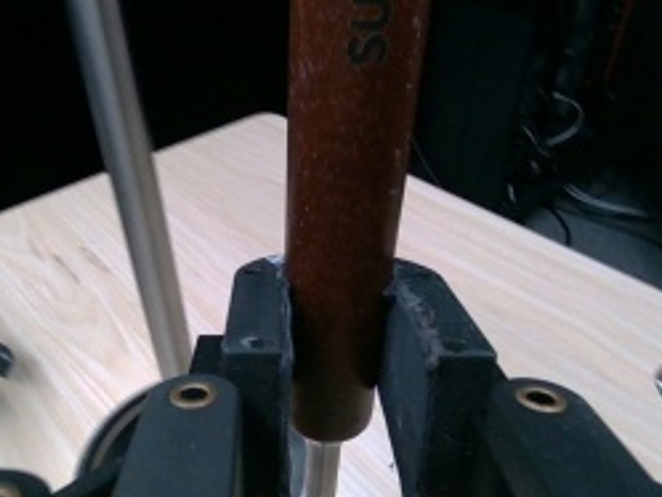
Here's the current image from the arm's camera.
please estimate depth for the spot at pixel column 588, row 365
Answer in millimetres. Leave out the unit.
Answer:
397
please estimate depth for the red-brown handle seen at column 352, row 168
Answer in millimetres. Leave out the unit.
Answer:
80
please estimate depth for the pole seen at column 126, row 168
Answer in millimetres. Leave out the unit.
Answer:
211
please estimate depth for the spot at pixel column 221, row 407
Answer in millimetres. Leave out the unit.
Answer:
65
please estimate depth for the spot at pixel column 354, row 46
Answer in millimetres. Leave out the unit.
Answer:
72
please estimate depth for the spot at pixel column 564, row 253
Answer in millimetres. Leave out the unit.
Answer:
491
